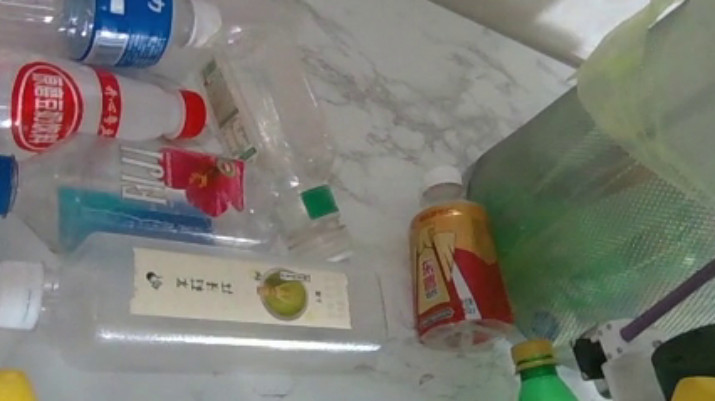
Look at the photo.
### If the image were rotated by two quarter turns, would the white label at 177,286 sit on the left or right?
right

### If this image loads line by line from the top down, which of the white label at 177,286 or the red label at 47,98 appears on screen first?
the red label

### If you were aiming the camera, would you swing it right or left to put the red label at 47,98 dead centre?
left

